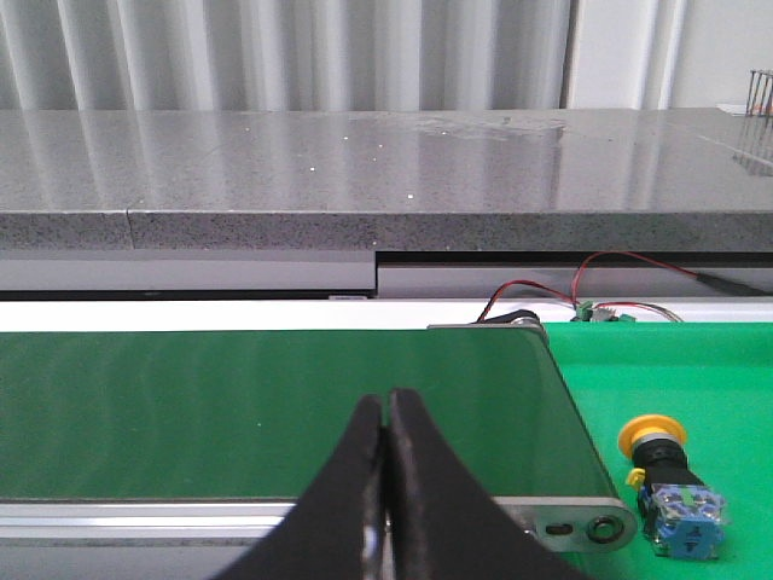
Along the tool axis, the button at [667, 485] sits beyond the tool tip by 165 millimeters.
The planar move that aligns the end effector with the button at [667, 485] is 148 millimeters to the right and 147 millimeters down.
